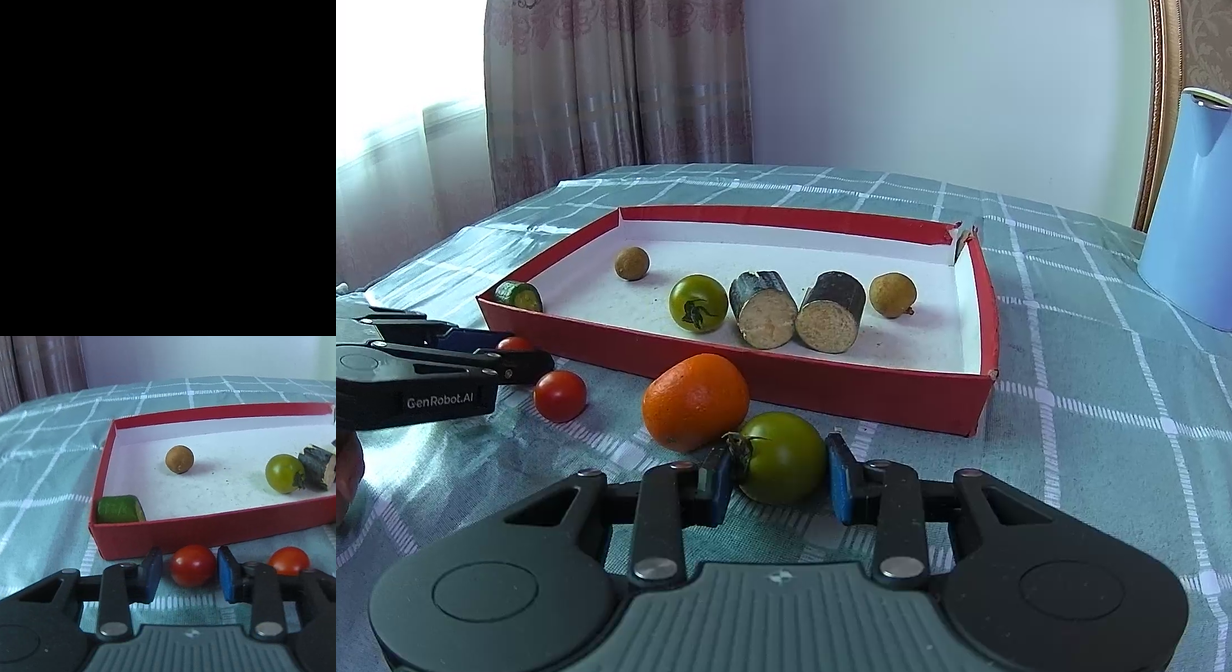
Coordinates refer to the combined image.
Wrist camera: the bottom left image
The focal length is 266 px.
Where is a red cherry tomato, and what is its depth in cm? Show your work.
Location: (193, 565)
Endpoints: (188, 545), (197, 587)
Size in pixels = √((197 - 188)² + (587 - 545)²) = 43 px
Physical size ≈ 2.4 cm
Depth = focal length · physical size / size in pixels = 266 · 2.4 / 43 = 14.8 cm
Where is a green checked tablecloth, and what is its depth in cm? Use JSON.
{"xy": [22, 463], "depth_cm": 29.3}
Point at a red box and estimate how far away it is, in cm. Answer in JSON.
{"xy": [270, 521], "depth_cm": 17.3}
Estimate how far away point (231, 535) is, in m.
0.17
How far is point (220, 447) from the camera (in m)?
0.29
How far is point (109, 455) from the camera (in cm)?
24.9
